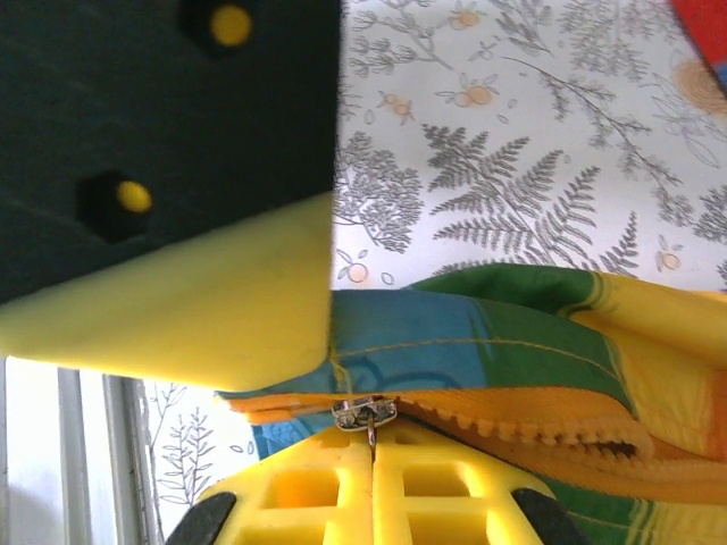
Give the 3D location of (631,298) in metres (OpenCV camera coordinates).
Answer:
(0.065, 0.006, 0.109)

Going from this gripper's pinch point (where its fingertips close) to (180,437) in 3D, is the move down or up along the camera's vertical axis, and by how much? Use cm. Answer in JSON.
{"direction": "down", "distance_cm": 3.0}

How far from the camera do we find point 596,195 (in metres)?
0.21

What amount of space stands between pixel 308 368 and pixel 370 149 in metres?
0.18

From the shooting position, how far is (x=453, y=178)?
21.8 cm

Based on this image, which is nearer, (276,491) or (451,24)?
(276,491)

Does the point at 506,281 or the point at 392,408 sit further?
the point at 506,281

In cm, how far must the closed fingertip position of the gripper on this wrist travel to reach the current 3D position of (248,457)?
9.9

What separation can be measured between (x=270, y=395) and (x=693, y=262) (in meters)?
0.21

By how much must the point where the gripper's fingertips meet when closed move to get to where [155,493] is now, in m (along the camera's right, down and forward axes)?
(-0.082, 0.049, 0.074)

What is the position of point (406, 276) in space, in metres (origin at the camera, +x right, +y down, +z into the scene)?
(0.018, 0.002, 0.199)

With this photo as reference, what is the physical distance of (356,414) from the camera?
0.268 feet

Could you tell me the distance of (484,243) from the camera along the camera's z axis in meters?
0.20

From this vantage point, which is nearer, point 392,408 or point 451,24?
point 392,408

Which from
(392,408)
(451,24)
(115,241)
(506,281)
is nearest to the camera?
(115,241)

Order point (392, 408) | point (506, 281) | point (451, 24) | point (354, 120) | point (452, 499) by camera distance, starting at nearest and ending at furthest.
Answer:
point (452, 499)
point (392, 408)
point (506, 281)
point (354, 120)
point (451, 24)

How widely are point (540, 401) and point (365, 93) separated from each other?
20.3 cm

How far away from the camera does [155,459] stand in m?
0.17

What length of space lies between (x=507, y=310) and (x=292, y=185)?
0.06 m

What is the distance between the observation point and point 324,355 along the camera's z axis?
0.07 meters

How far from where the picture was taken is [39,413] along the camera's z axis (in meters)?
0.18

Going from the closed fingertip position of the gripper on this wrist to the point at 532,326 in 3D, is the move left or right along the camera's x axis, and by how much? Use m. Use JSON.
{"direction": "right", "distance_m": 0.030}

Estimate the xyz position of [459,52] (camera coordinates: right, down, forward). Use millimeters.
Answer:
(52, -124, 249)

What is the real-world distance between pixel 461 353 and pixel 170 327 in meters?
0.05

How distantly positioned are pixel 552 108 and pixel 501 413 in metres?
0.21

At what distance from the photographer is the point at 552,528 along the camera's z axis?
55 millimetres

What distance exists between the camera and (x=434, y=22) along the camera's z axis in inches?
10.17
